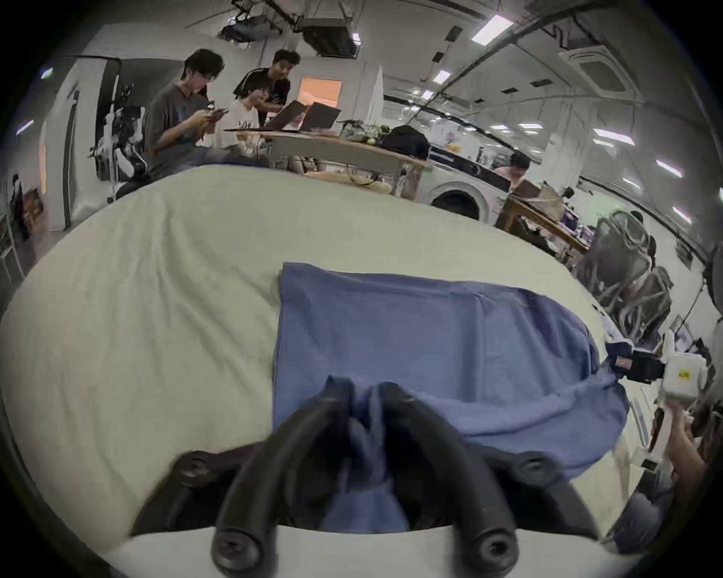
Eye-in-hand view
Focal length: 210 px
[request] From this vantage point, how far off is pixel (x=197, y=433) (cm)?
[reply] Roughly 10 centimetres.
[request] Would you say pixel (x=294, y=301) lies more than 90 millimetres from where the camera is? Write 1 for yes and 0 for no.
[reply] 1
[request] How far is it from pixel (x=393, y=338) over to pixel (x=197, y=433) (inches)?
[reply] Roughly 8 inches.
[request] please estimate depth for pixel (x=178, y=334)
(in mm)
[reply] Roughly 150 millimetres.
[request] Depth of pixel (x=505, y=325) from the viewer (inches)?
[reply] Roughly 11 inches.
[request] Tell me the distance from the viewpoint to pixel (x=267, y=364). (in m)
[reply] Roughly 0.16 metres.
